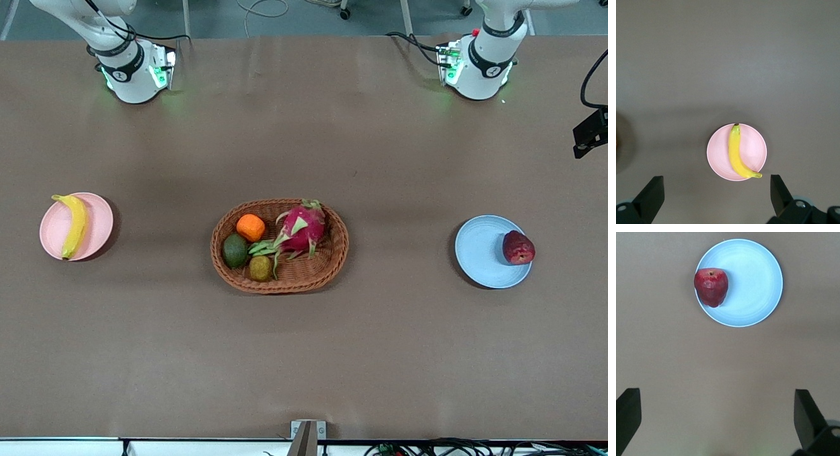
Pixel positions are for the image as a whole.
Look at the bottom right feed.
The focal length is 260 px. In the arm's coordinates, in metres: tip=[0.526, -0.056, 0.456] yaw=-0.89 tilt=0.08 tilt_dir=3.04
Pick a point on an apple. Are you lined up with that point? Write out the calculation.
Apple: pixel (712, 286)
Spot straight below the gripper: (740, 304)
Offset right in the image: about -0.056 m
Offset up in the image: about 0.048 m
Image right, in the arm's axes = (cos(yaw), sin(yaw)) = (cos(-0.89), sin(-0.89)) = (0.629, -0.777)
Image up, in the arm's axes = (-sin(yaw), cos(yaw)) = (0.777, 0.629)
Move = offset right * image right + offset up * image up = -0.056 * (0.629, -0.777) + 0.048 * (0.777, 0.629) = (0.002, 0.074) m
Target = tip + move = (0.526, -0.056) + (0.002, 0.074) = (0.528, 0.018) m
Length of the move = sqrt(0.002^2 + 0.074^2) = 0.074 m
Lined up (within 0.02 m)? 0.074 >= 0.02, so no
